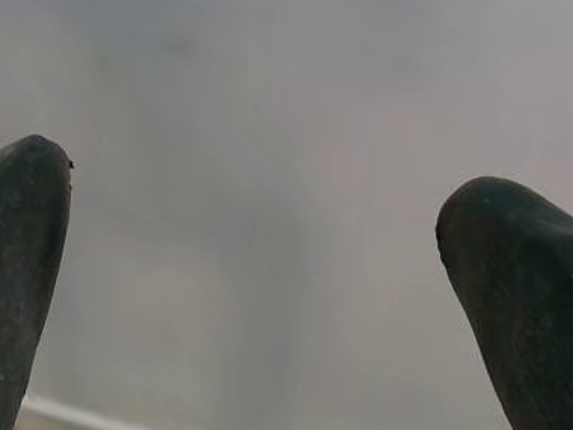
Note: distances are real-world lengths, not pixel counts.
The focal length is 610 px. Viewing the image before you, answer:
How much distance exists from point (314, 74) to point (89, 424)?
2.084 feet

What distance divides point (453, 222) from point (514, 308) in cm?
2.3

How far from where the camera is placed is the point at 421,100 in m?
0.481

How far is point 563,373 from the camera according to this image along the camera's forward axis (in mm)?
75

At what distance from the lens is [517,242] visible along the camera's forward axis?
8.4 centimetres

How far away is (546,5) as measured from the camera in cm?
42.8

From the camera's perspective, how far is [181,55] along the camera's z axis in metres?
0.497

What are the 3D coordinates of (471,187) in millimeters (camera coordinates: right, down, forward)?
(29, -5, 102)

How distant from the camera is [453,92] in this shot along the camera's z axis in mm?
474

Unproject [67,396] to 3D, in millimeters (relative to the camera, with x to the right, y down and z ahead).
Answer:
(-311, 256, 849)

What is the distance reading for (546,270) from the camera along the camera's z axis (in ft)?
0.256

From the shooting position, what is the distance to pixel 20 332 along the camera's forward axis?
75 mm

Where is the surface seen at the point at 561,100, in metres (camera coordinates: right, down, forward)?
(0.198, -0.084, 0.463)

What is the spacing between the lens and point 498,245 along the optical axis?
8.9cm
